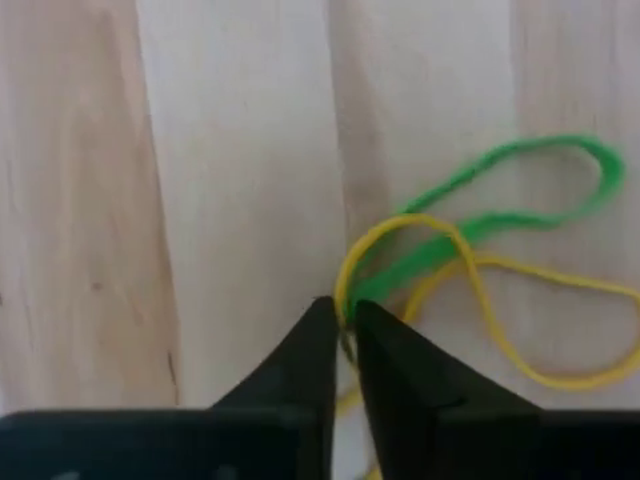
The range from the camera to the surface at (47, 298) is 9.0 cm.
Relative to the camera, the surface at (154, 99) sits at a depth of 9.0 cm.
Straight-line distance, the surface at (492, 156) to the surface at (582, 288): 4.1 cm.
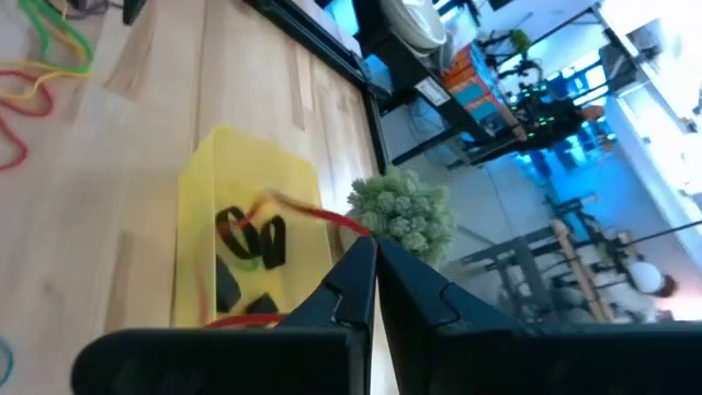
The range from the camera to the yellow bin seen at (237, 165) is 35.6 cm.
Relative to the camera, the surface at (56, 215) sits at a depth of 24.3 cm.
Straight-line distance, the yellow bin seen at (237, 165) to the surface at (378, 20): 100.6 cm.
